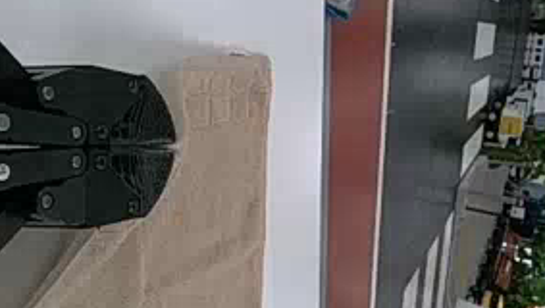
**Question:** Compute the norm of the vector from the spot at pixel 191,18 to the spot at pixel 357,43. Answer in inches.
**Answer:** They're about 89.7 in apart.

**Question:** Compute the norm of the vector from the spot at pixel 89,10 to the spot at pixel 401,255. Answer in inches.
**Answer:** They're about 167.8 in apart.

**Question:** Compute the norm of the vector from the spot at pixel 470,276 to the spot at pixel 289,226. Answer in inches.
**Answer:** They're about 396.6 in apart.

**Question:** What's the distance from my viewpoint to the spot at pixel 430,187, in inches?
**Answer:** Roughly 190.6 in.

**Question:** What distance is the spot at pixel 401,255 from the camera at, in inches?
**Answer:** Its depth is about 163.7 in.

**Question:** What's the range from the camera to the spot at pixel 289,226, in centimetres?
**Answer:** Looks like 58.0 cm.

